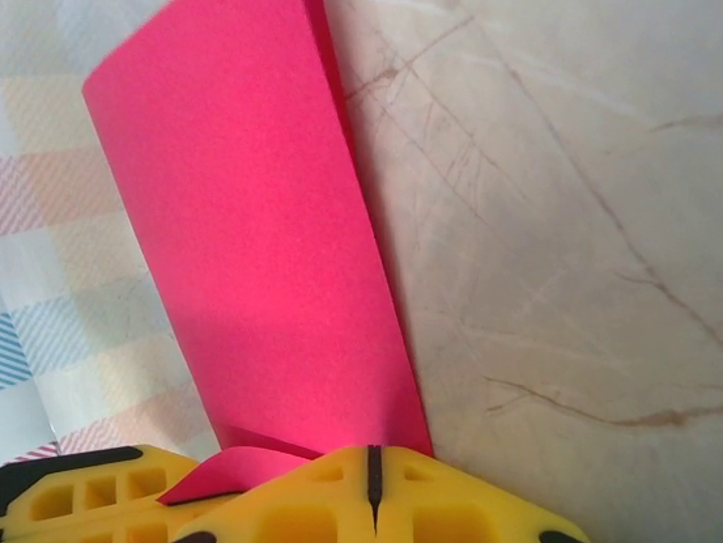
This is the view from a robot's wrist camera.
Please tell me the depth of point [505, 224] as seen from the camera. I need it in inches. Close to 2.5 inches.
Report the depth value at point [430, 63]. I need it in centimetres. Roughly 6.4 centimetres.
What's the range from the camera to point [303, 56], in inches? Depth: 3.0 inches.
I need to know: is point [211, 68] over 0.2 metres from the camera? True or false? False.
